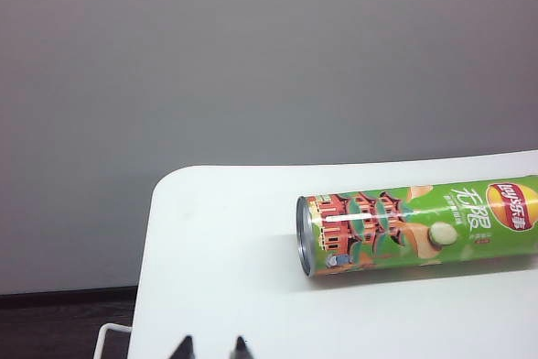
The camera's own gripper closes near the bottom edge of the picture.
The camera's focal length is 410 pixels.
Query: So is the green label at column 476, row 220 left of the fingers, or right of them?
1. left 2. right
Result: 2
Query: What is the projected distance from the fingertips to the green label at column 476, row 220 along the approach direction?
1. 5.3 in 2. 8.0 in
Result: 2
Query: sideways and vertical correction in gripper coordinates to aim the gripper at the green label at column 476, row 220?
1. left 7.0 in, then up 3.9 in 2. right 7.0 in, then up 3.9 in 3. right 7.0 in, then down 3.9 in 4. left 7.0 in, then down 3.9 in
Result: 3
